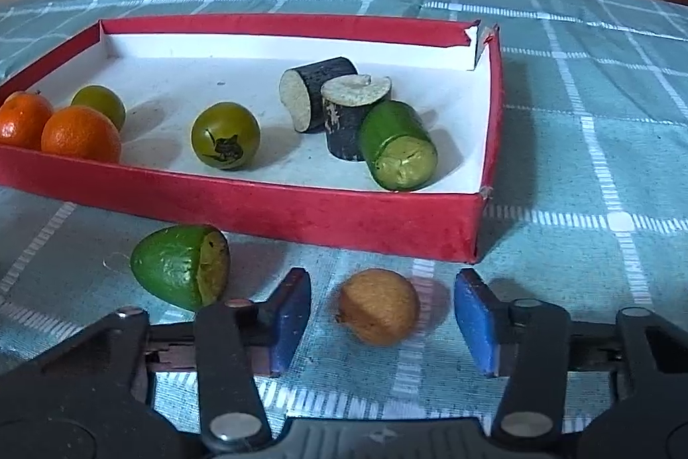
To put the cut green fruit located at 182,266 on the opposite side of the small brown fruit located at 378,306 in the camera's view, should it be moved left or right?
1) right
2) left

1

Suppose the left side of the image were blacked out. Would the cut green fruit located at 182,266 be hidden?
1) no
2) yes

2

